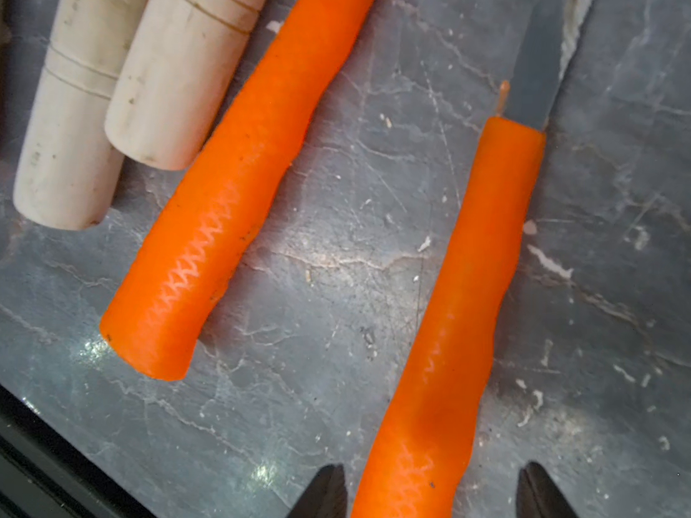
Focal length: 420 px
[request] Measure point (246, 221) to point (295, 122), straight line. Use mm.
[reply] The 3D distance between point (246, 221) and point (295, 122) comes to 31 mm.
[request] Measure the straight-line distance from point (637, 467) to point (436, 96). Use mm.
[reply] The direct distance between point (637, 467) and point (436, 96) works out to 112 mm.
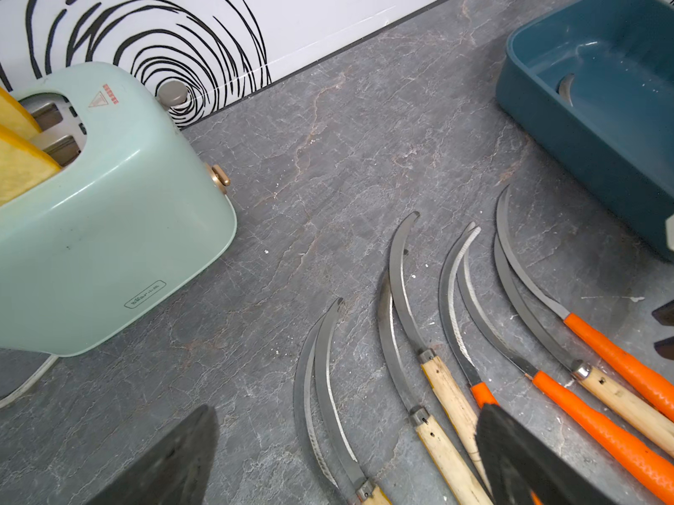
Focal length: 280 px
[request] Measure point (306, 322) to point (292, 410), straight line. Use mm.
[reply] The 3D distance between point (306, 322) and point (292, 410) comes to 80 mm.
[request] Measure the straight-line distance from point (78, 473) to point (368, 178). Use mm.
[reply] The direct distance between point (78, 473) and point (368, 178) works out to 417 mm.
